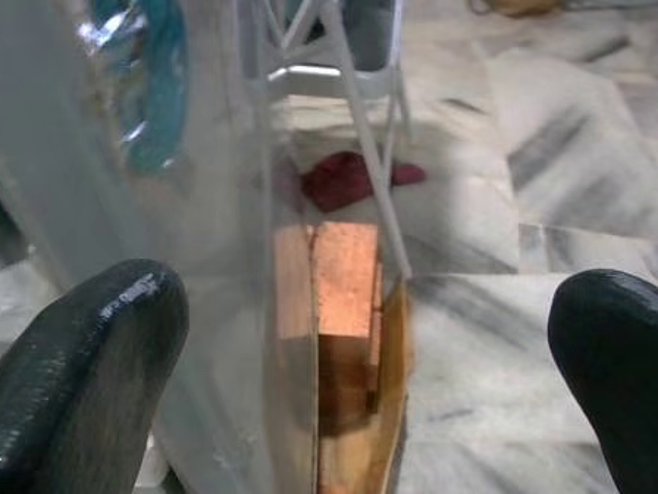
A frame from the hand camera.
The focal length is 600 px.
Prompt: Pixel (472,358) or pixel (348,290), which one's closer? Tell me briefly.
Response: That's pixel (348,290).

Prompt: Am I right that pixel (481,174) is closer to the camera than pixel (445,413), or not? Return a boolean.
Response: False

Prompt: Compare the depth of pixel (351,415) and pixel (551,222); which is closer to the camera? Tell me briefly.
Response: The closer one is pixel (351,415).

